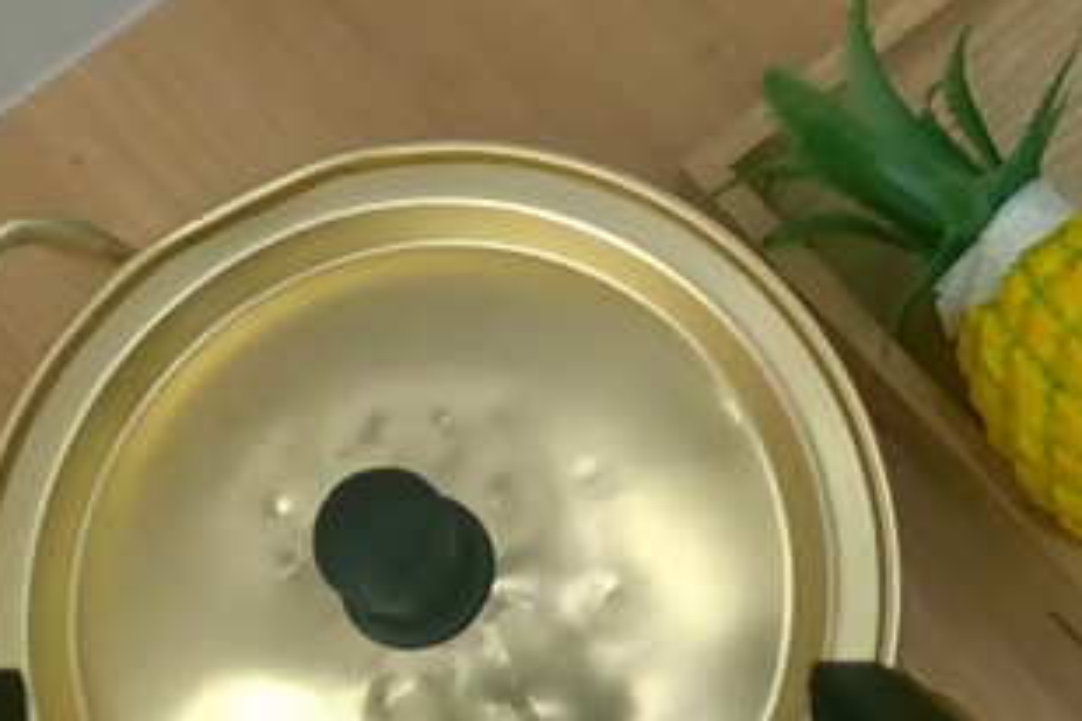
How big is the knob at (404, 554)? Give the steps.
True span ≈ 2.5 cm
Edge pixels: (345, 613), (457, 502)
Span in pixels = sqrt((457 - 345)^2 + (613 - 502)^2) = 158 px
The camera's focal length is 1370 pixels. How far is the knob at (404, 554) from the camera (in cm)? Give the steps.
Depth = focal length * true span / span in pixels = 1370 * 2.5 / 158 = 21.7 cm
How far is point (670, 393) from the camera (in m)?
0.25
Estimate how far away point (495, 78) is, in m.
0.36
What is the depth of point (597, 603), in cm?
23.7
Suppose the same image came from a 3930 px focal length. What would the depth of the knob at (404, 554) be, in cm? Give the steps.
Depth = focal length * true span / span in pixels = 3930 * 2.5 / 158 = 62.2 cm
